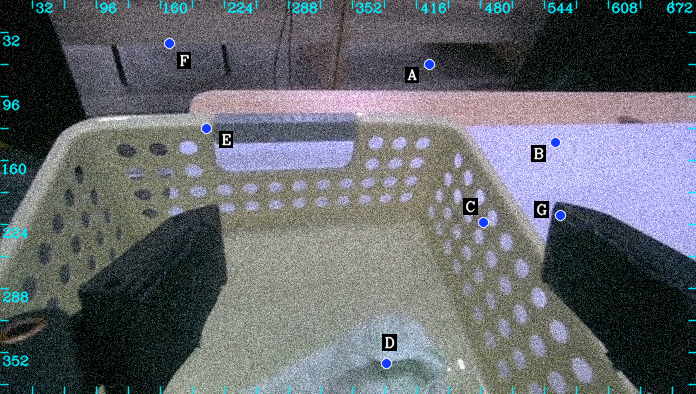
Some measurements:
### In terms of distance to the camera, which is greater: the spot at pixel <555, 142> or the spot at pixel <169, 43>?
the spot at pixel <169, 43>

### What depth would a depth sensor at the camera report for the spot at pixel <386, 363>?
15.7 centimetres

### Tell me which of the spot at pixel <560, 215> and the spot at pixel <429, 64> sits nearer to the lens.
the spot at pixel <560, 215>

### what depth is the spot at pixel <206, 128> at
18.6 centimetres

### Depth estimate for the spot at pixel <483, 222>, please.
19.1 centimetres

